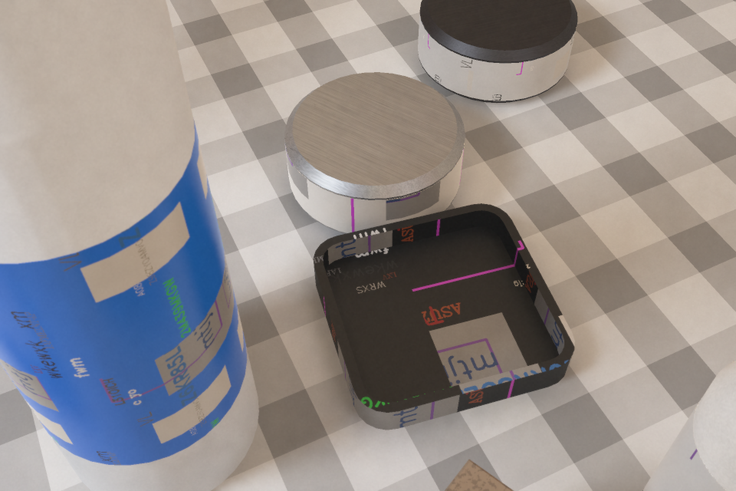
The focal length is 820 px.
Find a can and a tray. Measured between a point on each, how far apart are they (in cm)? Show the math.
Can: pixel (373, 151), depth ≈ 37.3 cm
Tray: pixel (439, 315), depth ≈ 35.5 cm
Difference across the image ≈ 7.8 cm
Depth difference = 37.3 - 35.5 = 1.8 cm
Straight-line distance = √(difference across the image² + depth difference²) = √(7.8² + 1.8²) = 8.0 cm
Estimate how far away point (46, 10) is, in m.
0.156
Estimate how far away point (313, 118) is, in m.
0.387
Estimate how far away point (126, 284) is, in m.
0.206
